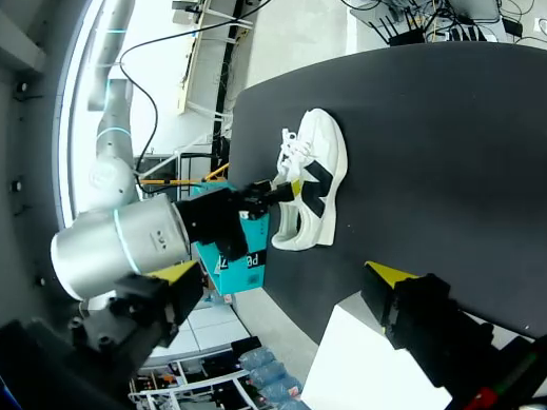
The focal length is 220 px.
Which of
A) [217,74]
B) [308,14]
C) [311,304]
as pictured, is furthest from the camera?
[217,74]

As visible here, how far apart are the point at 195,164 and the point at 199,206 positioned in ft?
10.572

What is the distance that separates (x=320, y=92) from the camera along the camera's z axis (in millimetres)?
450

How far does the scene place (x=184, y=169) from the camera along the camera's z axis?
314.9 centimetres

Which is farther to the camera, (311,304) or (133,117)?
(133,117)

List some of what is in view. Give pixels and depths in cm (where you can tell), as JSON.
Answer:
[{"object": "white box", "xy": [369, 388]}, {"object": "sneaker", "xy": [315, 180], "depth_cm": 40.3}]

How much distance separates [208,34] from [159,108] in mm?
1451

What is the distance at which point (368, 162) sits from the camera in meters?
0.367

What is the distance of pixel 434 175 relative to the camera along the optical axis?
0.864 feet

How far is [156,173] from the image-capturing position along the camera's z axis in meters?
2.633

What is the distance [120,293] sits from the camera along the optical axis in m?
0.065

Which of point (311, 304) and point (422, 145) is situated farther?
point (311, 304)

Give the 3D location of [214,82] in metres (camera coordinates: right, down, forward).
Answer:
(-0.957, -1.926, 3.063)

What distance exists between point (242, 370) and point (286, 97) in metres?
2.992

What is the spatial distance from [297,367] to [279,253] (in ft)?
6.883

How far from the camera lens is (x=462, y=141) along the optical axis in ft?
0.711

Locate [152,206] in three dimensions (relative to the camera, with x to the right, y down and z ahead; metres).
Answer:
(-0.148, 0.004, 0.243)

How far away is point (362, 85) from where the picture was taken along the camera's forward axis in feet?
1.162
